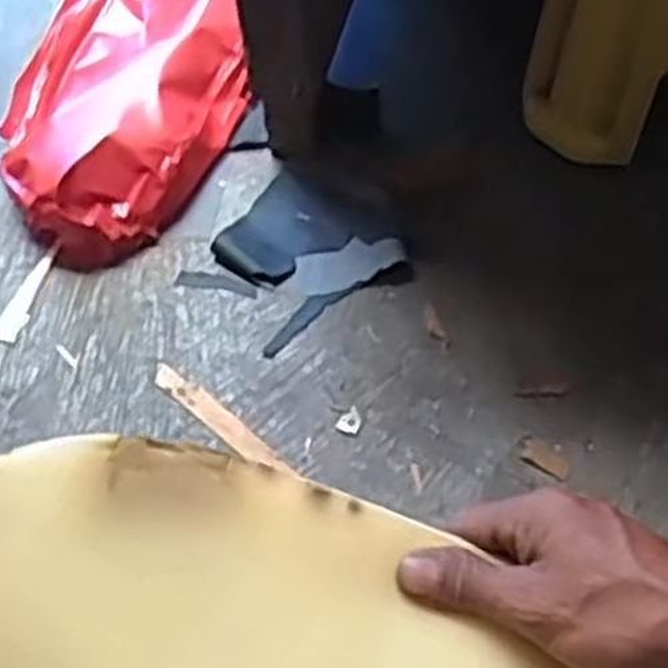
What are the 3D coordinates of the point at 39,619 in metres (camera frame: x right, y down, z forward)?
(-0.111, 0.107, 0.402)

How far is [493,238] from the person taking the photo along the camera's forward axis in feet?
2.533

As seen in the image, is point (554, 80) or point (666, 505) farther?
point (554, 80)

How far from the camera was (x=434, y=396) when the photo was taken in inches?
28.27

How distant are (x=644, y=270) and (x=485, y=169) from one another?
144 mm

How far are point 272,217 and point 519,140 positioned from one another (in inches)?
8.04

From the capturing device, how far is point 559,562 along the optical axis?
0.426 m

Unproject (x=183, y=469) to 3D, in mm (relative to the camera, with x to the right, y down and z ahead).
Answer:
(-64, 57, 450)

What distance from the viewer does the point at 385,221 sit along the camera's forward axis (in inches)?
30.65

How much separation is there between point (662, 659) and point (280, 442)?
345 millimetres

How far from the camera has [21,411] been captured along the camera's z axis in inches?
28.64

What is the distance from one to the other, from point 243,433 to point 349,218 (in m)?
0.193

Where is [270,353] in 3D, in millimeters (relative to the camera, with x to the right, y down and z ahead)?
(-45, 13, 742)

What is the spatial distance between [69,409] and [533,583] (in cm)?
40.1

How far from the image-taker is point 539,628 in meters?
0.424

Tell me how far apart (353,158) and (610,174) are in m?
0.200

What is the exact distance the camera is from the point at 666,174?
0.797 metres

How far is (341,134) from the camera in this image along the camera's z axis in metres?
0.806

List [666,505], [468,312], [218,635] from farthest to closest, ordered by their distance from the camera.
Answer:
[468,312], [666,505], [218,635]

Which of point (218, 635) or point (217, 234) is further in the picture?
point (217, 234)

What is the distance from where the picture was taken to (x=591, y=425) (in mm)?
707

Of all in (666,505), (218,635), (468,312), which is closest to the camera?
(218,635)
